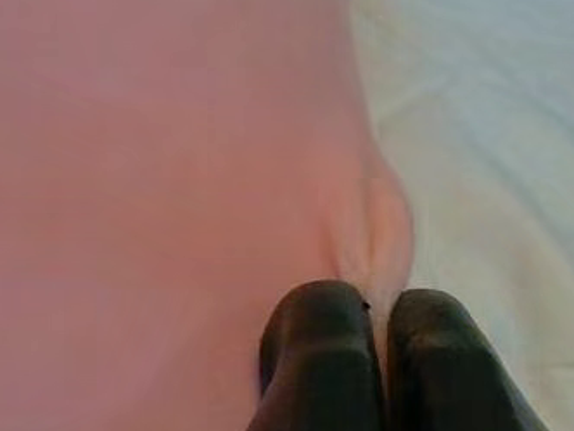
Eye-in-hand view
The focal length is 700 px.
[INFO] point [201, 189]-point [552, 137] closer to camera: Point [201, 189]
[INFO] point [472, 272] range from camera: 20.5 cm
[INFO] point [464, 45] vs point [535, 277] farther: Point [464, 45]
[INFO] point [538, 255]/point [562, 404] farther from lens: Point [538, 255]
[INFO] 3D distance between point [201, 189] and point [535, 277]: 13.1 cm
